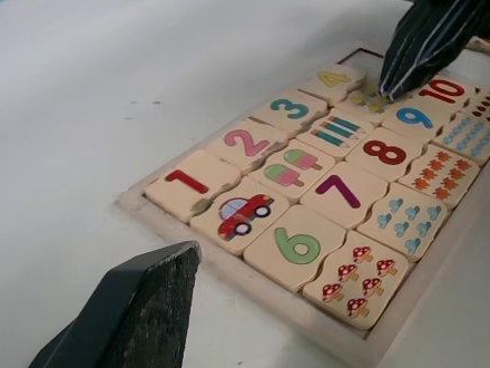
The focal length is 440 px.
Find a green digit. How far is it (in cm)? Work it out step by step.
Position in the image: (287, 243)
Edges: (276, 242), (319, 254)
Apparent span = √((319 - 276)² + (254 - 242)²) = 45 px
Real span ≈ 1.7 cm
Depth = focal length × real span / apparent span = 440 × 1.7 / 45 = 16.6 cm
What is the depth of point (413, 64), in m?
0.225
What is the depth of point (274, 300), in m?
0.157
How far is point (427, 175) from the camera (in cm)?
20.5
